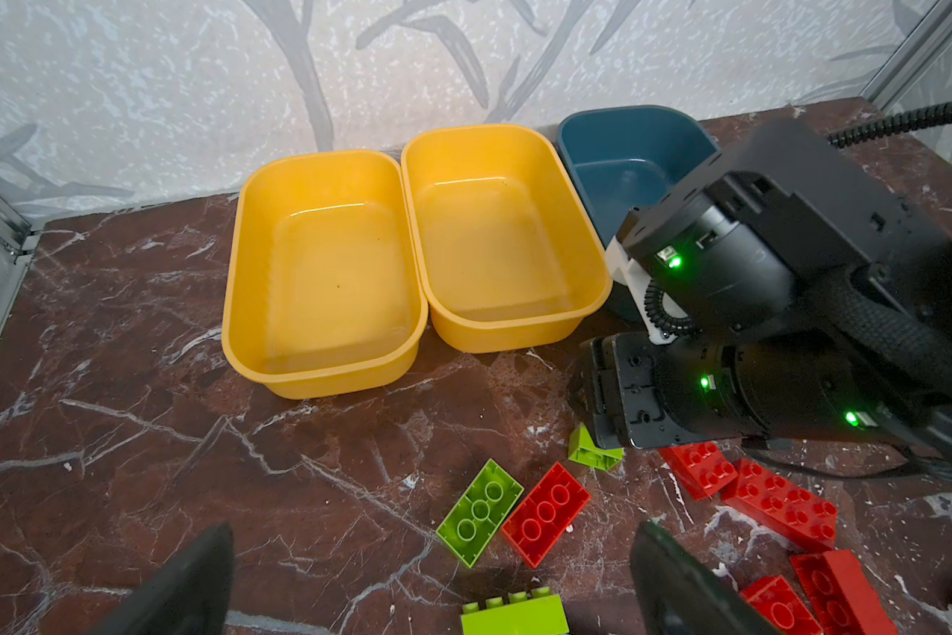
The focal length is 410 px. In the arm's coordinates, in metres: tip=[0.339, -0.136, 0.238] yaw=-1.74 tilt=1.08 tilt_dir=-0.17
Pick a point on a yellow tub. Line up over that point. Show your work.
Yellow tub: at (511, 265)
Going straight down, the gripper lands at: (431, 600)
Offset right in the image ~ 0.088 m
Offset up in the image ~ 0.275 m
Image right, in the arm's axes = (cos(yaw), sin(yaw)) = (cos(-1.74), sin(-1.74)) = (-0.168, -0.986)
Image up, in the arm's axes = (-sin(yaw), cos(yaw)) = (0.986, -0.168)
Move = offset right * image right + offset up * image up = 0.088 * (-0.168, -0.986) + 0.275 * (0.986, -0.168) = (0.256, -0.133) m
Goal = tip + move = (0.339, -0.136) + (0.256, -0.133) = (0.595, -0.269) m
Length of the move = sqrt(0.256**2 + (-0.133)**2) = 0.288 m
Lined up to begin with (within 0.02 m)? 0.288 >= 0.02, so no
